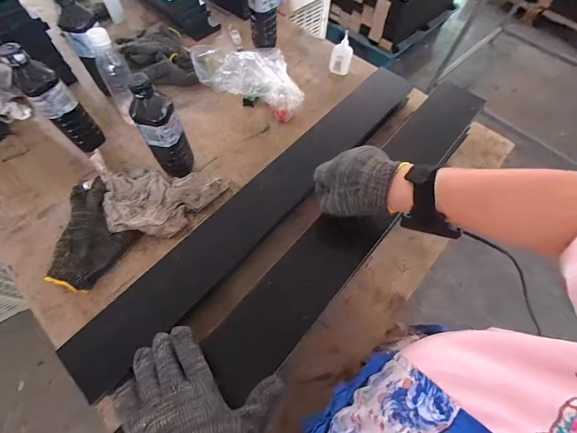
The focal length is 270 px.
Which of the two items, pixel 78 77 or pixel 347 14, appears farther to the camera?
pixel 347 14

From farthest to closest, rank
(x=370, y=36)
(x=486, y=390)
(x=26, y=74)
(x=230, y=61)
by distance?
(x=370, y=36), (x=230, y=61), (x=26, y=74), (x=486, y=390)

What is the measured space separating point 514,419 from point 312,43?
0.832 m

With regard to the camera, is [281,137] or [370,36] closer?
[281,137]

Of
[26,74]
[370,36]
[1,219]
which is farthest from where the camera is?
[370,36]

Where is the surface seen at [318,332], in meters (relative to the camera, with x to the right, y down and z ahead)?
(0.045, 0.177, 0.426)

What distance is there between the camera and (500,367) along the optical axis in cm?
18.6

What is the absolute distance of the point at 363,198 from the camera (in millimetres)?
332

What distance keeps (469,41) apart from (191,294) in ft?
8.890

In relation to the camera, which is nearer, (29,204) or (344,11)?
(29,204)

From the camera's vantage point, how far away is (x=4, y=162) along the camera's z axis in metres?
0.537

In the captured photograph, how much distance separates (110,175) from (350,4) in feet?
6.188

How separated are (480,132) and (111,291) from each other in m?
0.791

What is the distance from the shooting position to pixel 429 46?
2.062 meters

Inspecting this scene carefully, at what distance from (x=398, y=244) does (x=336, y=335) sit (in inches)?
8.10

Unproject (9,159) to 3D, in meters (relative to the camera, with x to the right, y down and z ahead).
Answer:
(-0.576, -0.117, 0.540)

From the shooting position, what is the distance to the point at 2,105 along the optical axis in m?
0.553

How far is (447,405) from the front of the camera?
18.6 cm

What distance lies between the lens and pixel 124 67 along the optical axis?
49.4 centimetres

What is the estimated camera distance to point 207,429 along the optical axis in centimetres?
26.3

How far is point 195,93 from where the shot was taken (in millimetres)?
645

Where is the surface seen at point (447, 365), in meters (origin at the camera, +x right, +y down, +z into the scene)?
(0.118, 0.111, 0.211)

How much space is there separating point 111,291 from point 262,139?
405 mm
